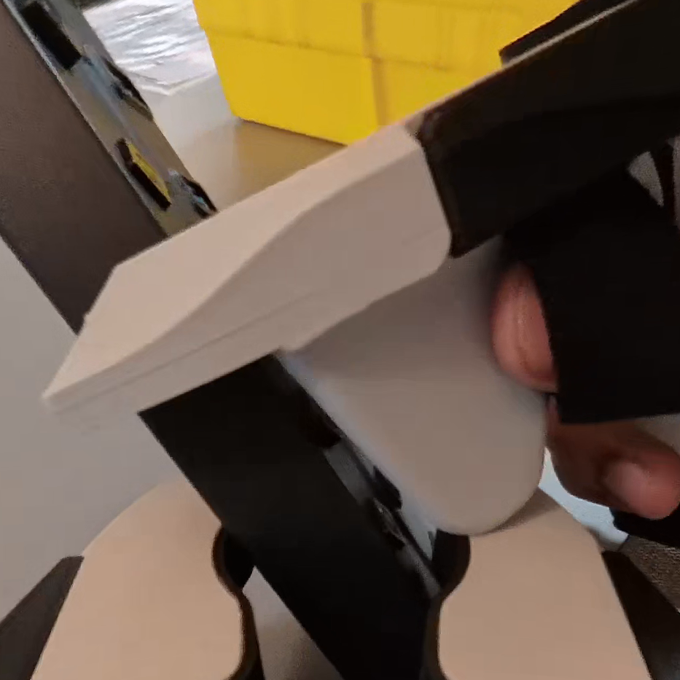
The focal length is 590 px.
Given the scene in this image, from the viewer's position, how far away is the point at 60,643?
0.229 feet

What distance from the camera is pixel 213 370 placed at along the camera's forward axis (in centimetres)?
7.3

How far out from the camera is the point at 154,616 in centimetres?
7.4

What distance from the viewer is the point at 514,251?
83 millimetres

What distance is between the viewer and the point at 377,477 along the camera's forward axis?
0.10 m

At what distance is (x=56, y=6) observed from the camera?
0.341 feet

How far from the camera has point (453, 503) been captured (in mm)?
87

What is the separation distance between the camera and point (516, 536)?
0.09 meters

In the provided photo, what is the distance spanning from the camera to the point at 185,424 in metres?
0.09
